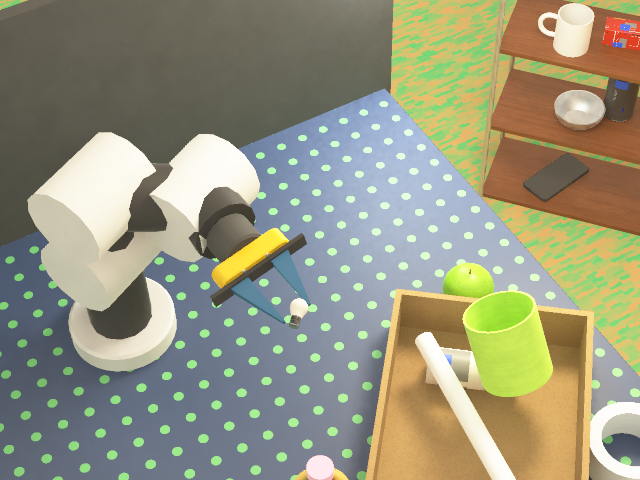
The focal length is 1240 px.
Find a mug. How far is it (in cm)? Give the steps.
Position in the image: (509, 349)
Edges: (493, 293), (522, 394)
Apparent size = √((522 - 493)² + (394 - 293)²) = 105 px
Real size ≈ 13.2 cm
Depth = focal length × real size / apparent size = 1240 × 13.2 / 105 = 155.9 cm
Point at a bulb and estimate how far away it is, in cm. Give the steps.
Position in the image: (297, 312)
Edges: (297, 328), (299, 299)
Apparent size = √((299 - 297)² + (328 - 299)²) = 29 px
Real size ≈ 3.3 cm
Depth = focal length × real size / apparent size = 1240 × 3.3 / 29 = 141.1 cm
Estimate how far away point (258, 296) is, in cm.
143.2
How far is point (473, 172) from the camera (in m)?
2.873
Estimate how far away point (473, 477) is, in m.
1.549
